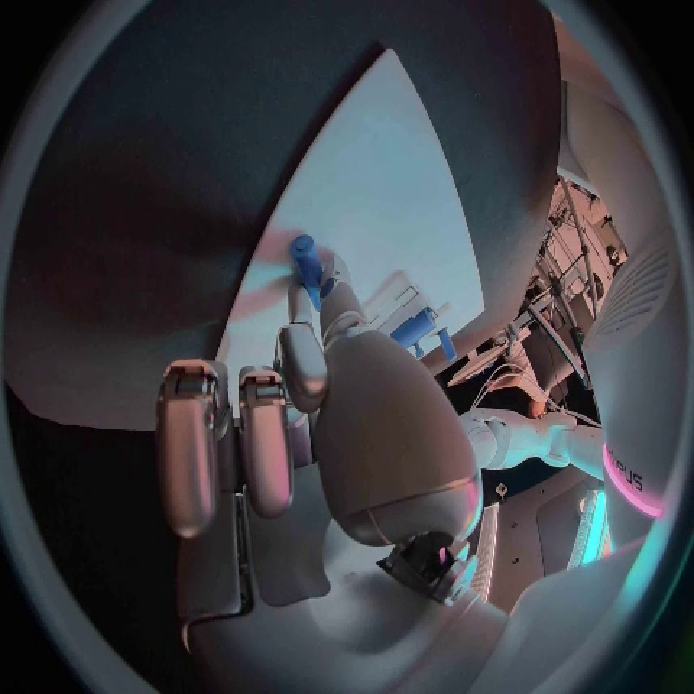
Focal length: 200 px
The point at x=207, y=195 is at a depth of 6.8 centimetres.
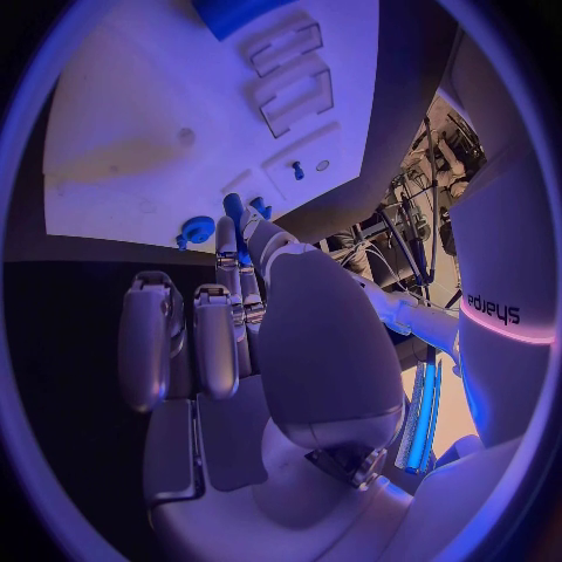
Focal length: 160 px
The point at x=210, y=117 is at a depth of 10.8 centimetres.
